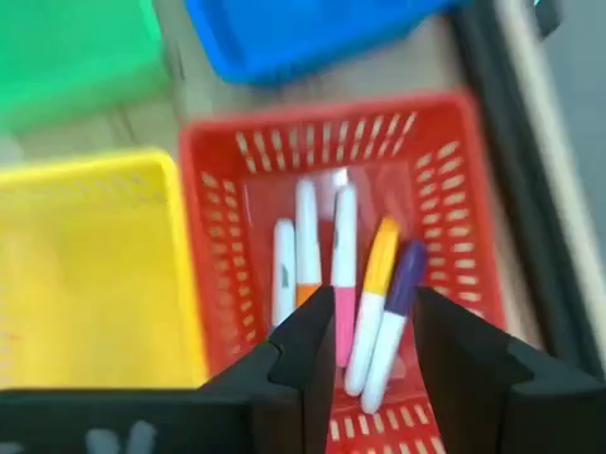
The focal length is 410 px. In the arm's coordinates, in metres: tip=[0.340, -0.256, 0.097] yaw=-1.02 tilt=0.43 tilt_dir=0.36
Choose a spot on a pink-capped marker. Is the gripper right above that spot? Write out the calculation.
Pink-capped marker: at (342, 270)
Going straight down, the gripper lands at: (340, 280)
Offset right in the image ≈ 0.000 m
Offset up in the image ≈ 0.004 m
Image right, in the arm's axes = (cos(yaw), sin(yaw)) = (cos(-1.02), sin(-1.02)) = (0.523, -0.852)
Image up, in the arm's axes = (-sin(yaw), cos(yaw)) = (0.852, 0.523)
Move = offset right × image right + offset up × image up = 0.000 × (0.523, -0.852) + 0.004 × (0.852, 0.523) = (0.003, 0.002) m
New position = tip + move = (0.340, -0.256) + (0.003, 0.002) = (0.343, -0.254) m
Length of the move = √(0.003² + 0.002²) = 0.004 m
Lined up (within 0.02 m)? 0.004 < 0.02, so yes
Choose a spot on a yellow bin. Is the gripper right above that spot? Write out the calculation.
Yellow bin: at (62, 295)
Going straight down, the gripper lands at: (340, 280)
Offset right in the image ≈ -0.134 m
Offset up in the image ≈ -0.008 m
Image right, in the arm's axes = (cos(yaw), sin(yaw)) = (cos(-1.02), sin(-1.02)) = (0.523, -0.852)
Image up, in the arm's axes = (-sin(yaw), cos(yaw)) = (0.852, 0.523)
Move = offset right × image right + offset up × image up = -0.134 × (0.523, -0.852) + (-0.008) × (0.852, 0.523) = (-0.077, 0.110) m
New position = tip + move = (0.340, -0.256) + (-0.077, 0.110) = (0.263, -0.146) m
Length of the move = √((-0.077)² + 0.110²) = 0.134 m
Lined up (within 0.02 m)? 0.134 ≥ 0.02, so no
